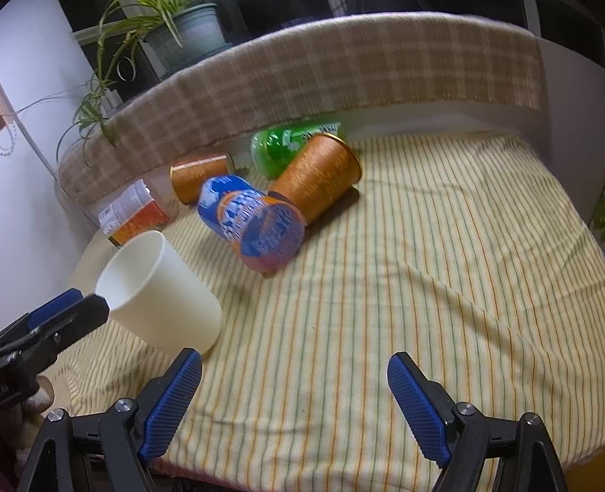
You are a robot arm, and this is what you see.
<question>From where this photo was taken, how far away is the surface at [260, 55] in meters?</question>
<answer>0.283</answer>
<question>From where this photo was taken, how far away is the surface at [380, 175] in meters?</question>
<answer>0.309</answer>
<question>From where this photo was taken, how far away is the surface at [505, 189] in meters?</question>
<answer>0.229</answer>
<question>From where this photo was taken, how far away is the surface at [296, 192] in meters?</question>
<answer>0.248</answer>
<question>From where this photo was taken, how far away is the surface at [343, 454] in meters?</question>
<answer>0.130</answer>
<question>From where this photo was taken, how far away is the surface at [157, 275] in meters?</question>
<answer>0.154</answer>
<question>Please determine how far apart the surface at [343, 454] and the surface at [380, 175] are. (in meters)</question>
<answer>0.291</answer>
